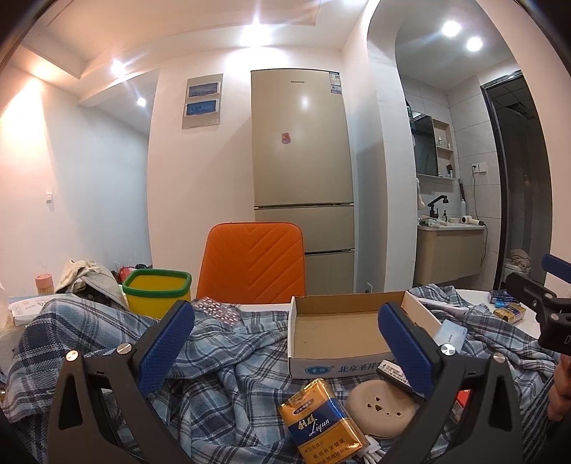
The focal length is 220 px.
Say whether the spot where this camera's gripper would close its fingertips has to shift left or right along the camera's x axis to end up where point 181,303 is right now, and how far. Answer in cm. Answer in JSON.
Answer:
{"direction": "left", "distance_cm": 5.1}

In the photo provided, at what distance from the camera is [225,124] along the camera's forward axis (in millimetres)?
1475

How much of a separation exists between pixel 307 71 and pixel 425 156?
50.05 inches

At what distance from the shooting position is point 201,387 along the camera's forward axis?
201 mm

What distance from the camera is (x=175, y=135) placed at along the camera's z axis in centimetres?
145.3

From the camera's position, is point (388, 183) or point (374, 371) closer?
point (374, 371)

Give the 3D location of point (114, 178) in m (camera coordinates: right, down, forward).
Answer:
(-2.400, -0.842, 2.315)

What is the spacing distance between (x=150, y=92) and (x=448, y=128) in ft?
10.603

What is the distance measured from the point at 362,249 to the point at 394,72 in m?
1.382

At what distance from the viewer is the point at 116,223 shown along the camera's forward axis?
2424 mm

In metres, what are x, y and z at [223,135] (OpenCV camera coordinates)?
(-0.457, -0.778, 1.486)

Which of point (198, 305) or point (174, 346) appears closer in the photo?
point (174, 346)

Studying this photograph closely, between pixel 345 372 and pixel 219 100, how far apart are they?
72.36 inches

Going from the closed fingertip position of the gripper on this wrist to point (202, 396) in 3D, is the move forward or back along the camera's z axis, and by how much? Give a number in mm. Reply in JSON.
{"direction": "forward", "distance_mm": 59}

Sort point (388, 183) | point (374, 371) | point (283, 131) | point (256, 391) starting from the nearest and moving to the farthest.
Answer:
point (256, 391), point (374, 371), point (283, 131), point (388, 183)

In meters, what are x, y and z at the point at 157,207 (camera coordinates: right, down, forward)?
(-1.009, -0.245, 1.520)

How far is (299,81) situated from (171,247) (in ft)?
4.850

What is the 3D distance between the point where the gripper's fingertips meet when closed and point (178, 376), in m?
0.155

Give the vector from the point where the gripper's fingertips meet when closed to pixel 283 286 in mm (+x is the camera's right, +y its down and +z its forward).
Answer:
(-2, 110, 516)

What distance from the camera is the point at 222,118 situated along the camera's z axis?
1.465 meters

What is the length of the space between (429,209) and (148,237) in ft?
12.474

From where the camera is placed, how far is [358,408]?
15.5 cm

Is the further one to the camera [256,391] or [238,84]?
[238,84]

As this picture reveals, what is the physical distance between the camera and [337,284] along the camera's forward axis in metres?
1.153

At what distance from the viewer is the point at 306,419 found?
146 millimetres

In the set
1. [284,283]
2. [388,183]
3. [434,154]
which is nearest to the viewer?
[284,283]

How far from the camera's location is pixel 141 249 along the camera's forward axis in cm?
293.0
